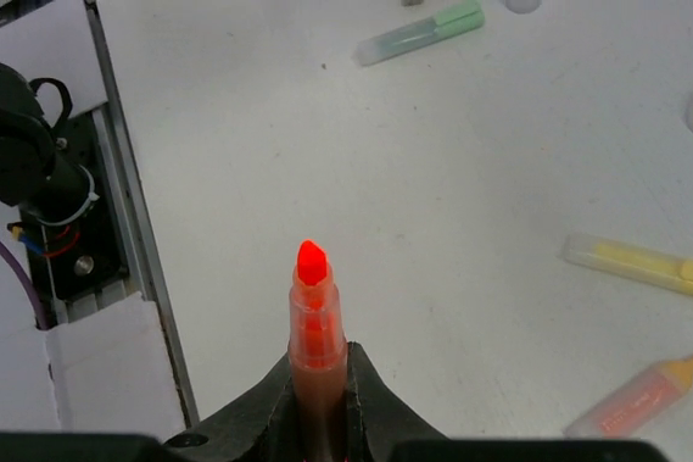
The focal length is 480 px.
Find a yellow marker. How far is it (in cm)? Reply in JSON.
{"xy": [682, 274], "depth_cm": 32.4}
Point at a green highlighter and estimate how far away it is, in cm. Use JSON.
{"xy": [458, 18], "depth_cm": 42.9}
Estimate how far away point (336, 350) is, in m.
0.090
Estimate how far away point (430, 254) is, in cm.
38.1
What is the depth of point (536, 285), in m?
0.357
